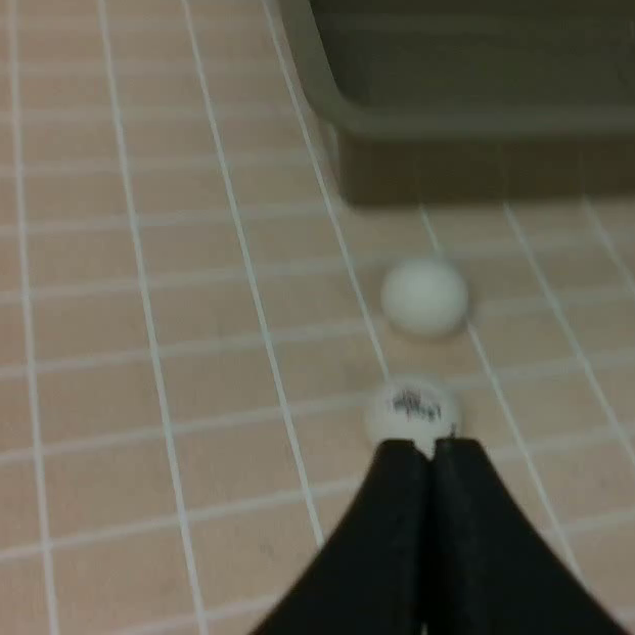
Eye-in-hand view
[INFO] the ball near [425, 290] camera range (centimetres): 42.3
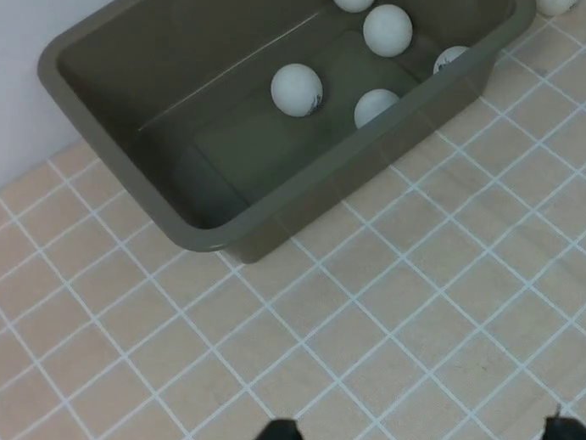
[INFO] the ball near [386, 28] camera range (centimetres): 60.8
